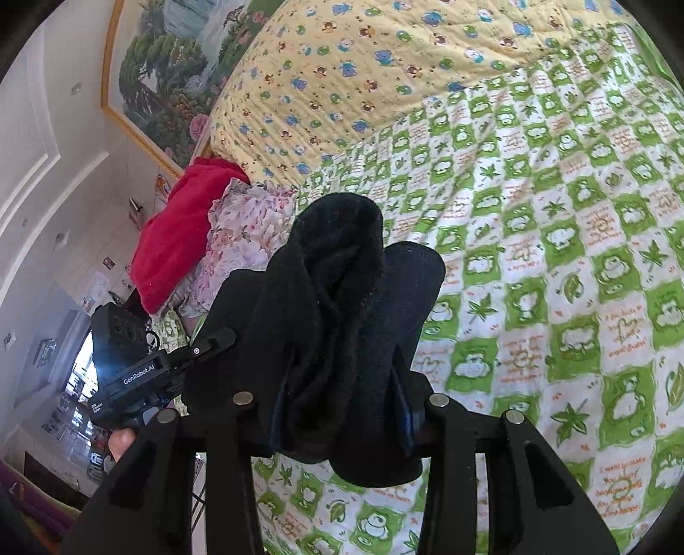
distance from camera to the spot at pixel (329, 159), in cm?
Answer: around 61.6 cm
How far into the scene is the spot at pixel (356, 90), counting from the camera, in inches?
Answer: around 17.3 in
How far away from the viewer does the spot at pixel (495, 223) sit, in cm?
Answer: around 24.2 cm
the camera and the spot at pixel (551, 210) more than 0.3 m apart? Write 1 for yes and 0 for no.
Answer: 0
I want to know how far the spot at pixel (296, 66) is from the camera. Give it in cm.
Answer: around 42.4 cm
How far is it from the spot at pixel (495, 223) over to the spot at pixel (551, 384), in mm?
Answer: around 182 mm
